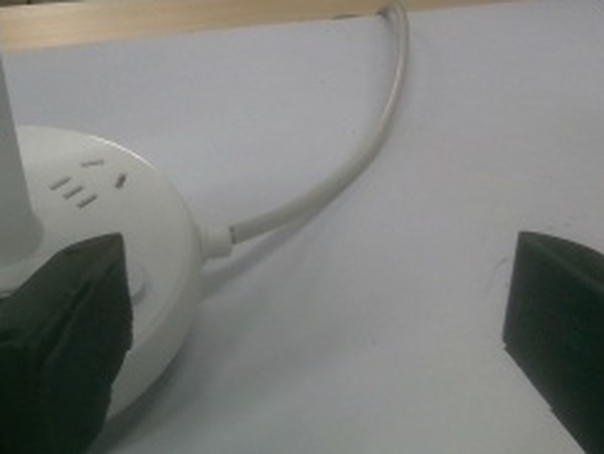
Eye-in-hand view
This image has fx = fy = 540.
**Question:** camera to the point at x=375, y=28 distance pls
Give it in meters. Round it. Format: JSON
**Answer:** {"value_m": 0.37}

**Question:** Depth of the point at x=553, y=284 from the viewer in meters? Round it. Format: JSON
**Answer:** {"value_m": 0.09}

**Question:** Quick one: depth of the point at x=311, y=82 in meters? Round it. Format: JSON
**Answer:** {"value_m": 0.30}

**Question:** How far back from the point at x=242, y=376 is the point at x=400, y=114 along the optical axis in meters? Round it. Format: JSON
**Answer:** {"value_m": 0.13}

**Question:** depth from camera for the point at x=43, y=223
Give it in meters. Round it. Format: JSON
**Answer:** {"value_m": 0.16}

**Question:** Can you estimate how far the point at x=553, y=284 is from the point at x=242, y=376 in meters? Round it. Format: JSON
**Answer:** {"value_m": 0.11}

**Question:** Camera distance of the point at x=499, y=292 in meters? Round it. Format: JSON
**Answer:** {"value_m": 0.22}

